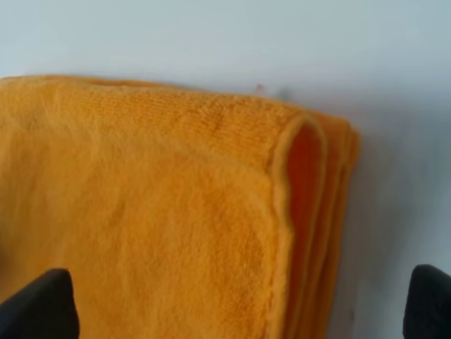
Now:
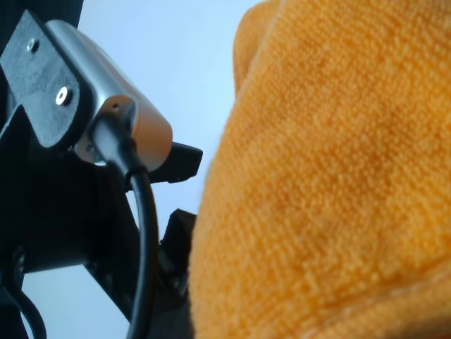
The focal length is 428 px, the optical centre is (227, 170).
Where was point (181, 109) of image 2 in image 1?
out of view
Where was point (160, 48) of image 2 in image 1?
out of view
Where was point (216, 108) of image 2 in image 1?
out of view
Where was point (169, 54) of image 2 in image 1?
out of view
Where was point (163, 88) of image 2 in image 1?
out of view
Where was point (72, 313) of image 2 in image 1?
out of view
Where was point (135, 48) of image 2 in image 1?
out of view
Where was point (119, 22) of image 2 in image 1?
out of view
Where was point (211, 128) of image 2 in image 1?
out of view
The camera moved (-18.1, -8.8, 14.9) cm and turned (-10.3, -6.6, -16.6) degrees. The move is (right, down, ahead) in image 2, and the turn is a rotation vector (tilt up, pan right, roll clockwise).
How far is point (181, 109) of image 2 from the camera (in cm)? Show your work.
Match in image 1: out of view, so can't triangulate
Estimated depth: about 29.3 cm
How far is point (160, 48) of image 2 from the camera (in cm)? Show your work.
Match in image 1: out of view, so can't triangulate
Estimated depth: about 31.4 cm
